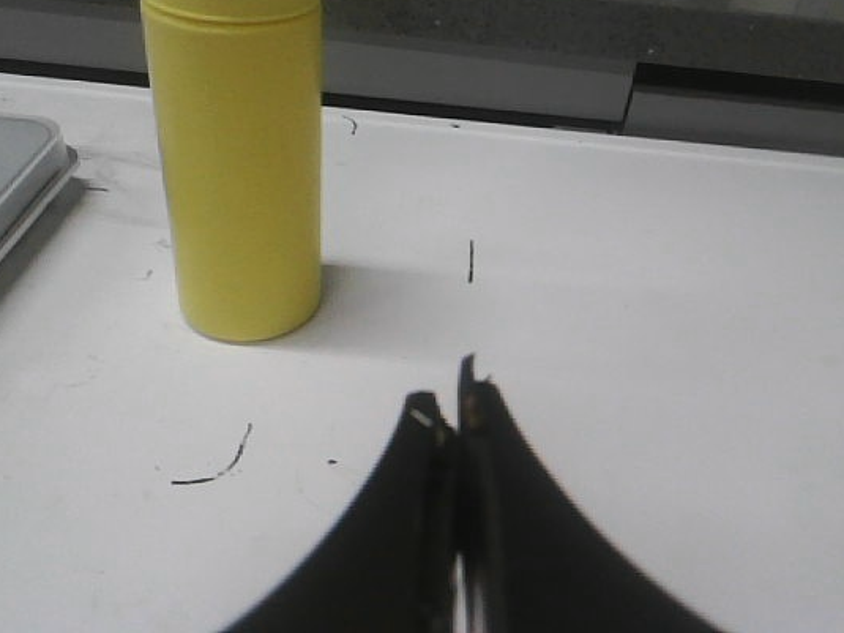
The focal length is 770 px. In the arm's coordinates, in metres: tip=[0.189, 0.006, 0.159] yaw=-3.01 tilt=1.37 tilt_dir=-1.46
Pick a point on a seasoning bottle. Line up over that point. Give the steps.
Seasoning bottle: at (240, 128)
Where the gripper would land: below the image
Error right in the image: about -0.072 m
Error up in the image: about 0.173 m
Image right, in the arm's axes = (cos(yaw), sin(yaw)) = (cos(-3.01), sin(-3.01)) = (-0.991, -0.131)
Image up, in the arm's axes = (-sin(yaw), cos(yaw)) = (0.131, -0.991)
Move = error right * image right + error up * image up = -0.072 * (-0.991, -0.131) + 0.173 * (0.131, -0.991) = (0.094, -0.162) m
Goal = tip + move = (0.189, 0.006) + (0.094, -0.162) = (0.283, -0.156) m
Distance to move = sqrt(0.094^2 + (-0.162)^2) = 0.187 m
Already lined up (within 0.02 m)? 0.187 >= 0.02, so no
